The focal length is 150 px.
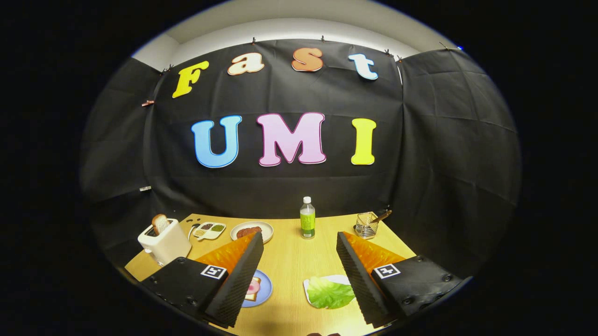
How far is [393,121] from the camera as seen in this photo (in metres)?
0.810

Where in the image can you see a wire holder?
(367, 225)

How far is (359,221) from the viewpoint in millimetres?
640

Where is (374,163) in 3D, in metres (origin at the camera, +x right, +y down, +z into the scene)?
(0.429, -0.078, 0.858)

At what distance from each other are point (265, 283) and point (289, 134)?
748 millimetres

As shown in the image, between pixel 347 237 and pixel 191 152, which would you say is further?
pixel 191 152

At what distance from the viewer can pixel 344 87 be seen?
2.419 ft

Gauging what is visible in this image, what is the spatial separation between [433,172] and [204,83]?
1.538 metres

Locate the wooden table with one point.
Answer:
(290, 261)

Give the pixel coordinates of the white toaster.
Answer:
[164,241]

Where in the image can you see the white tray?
[338, 278]

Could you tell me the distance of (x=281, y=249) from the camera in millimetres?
535

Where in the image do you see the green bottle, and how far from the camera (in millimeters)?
[307, 218], 575 millimeters

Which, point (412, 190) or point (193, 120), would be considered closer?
point (193, 120)

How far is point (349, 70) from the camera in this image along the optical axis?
711 mm

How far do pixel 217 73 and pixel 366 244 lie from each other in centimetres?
113.4

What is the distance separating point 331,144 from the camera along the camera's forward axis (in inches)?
31.55

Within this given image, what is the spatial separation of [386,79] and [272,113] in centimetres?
82.5

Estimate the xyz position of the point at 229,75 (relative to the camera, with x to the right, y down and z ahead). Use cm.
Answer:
(-44.9, -69.0, 65.5)

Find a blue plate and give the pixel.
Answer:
[262,288]

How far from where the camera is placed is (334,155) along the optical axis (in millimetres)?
816

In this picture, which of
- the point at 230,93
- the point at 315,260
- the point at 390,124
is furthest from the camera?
the point at 390,124

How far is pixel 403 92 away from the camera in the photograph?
29.22 inches
